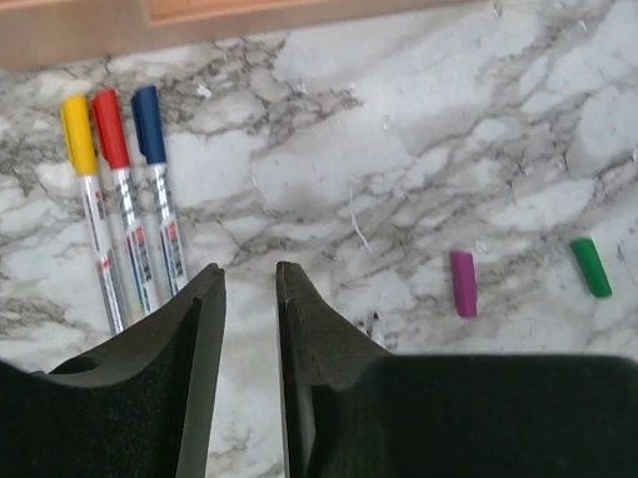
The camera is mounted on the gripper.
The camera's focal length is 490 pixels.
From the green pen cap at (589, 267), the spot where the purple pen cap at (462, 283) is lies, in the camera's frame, 86 millimetres left, 8 millimetres down and 13 millimetres back.
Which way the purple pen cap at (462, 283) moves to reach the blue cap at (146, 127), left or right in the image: left.
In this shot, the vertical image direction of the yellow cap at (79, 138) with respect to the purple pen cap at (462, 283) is up.
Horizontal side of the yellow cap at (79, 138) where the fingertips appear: right
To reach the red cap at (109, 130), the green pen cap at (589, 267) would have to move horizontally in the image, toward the left.
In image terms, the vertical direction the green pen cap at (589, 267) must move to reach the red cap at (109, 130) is up.
